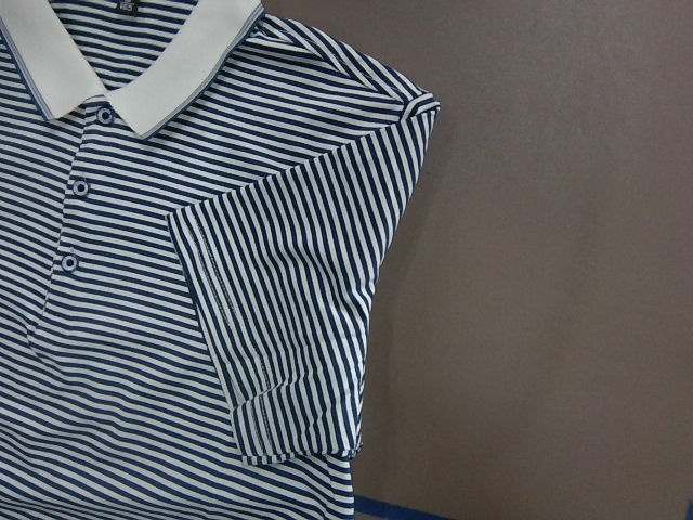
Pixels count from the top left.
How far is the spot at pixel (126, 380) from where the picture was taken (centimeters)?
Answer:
It's 31.6 cm away.
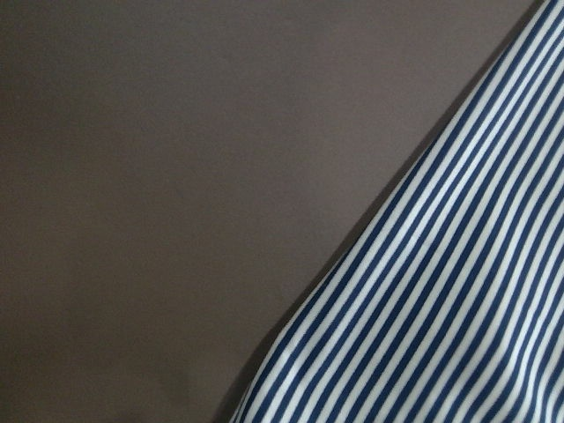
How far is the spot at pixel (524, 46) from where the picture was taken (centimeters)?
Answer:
It's 18.7 cm away.
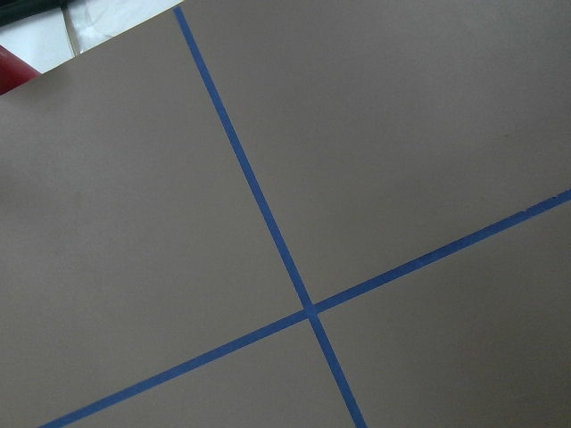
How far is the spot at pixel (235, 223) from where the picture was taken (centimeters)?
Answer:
It's 45.0 cm away.
